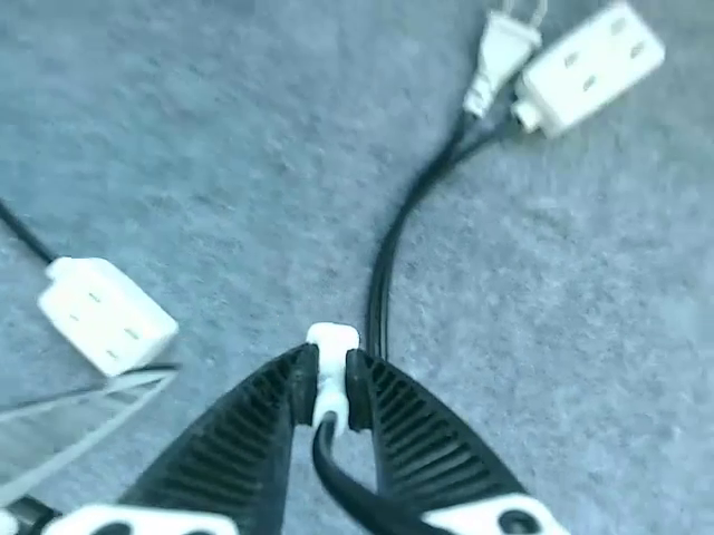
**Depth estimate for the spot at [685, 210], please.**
20.9cm.

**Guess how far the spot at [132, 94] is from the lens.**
22.2cm.

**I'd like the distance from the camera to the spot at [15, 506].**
22.2cm.

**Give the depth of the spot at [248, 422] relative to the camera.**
9.8cm.

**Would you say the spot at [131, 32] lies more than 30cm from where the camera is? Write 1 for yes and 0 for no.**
0

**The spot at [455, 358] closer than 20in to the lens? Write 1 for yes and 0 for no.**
1

